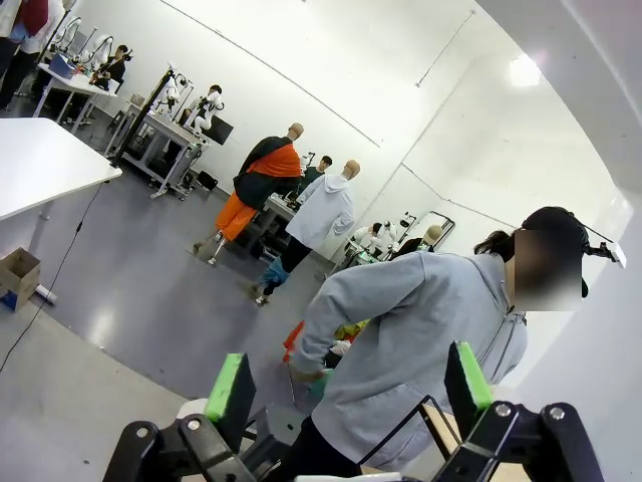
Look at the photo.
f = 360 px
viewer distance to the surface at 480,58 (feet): 18
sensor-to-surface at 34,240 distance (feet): 5
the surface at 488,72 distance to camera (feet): 18
